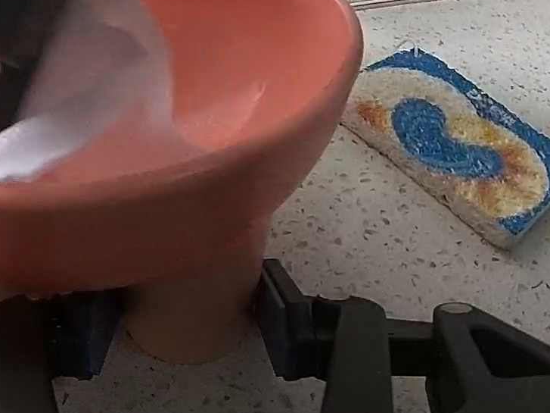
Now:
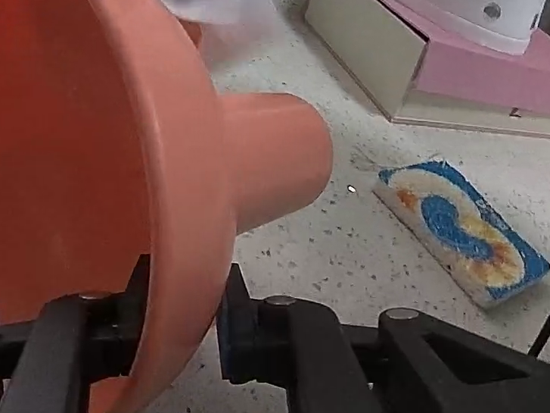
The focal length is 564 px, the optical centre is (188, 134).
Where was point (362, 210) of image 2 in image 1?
hidden
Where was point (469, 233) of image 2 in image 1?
[465, 142]
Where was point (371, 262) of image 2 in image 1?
[332, 219]
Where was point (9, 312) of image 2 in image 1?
out of view
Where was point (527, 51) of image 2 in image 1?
out of view
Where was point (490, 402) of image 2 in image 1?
on the gripper
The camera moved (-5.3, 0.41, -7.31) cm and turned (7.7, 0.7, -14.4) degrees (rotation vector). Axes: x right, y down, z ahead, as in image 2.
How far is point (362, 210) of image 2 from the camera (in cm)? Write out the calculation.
Same point in image 1: hidden, so can't triangulate
Estimated depth ≈ 29.7 cm
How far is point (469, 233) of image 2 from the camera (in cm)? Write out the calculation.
Same point in image 1: (465, 142)
Lens distortion: too large to triangulate
Estimated depth ≈ 28.2 cm
